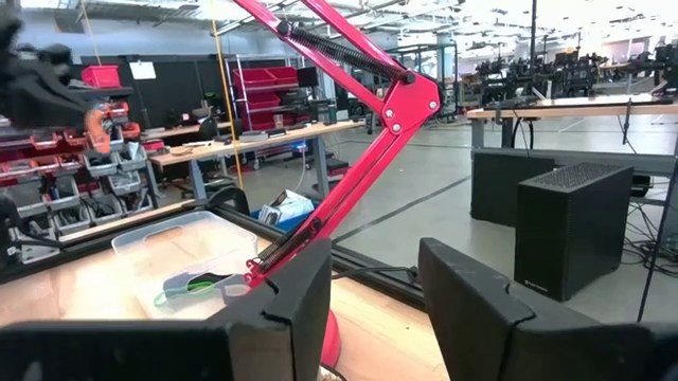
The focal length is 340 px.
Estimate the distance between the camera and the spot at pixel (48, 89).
379 mm
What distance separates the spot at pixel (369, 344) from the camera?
355 mm
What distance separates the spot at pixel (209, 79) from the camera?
4536 mm
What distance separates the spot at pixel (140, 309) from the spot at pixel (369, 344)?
299 mm
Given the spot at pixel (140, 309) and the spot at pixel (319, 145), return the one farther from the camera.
The spot at pixel (319, 145)
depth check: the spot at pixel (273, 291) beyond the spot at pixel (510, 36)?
No
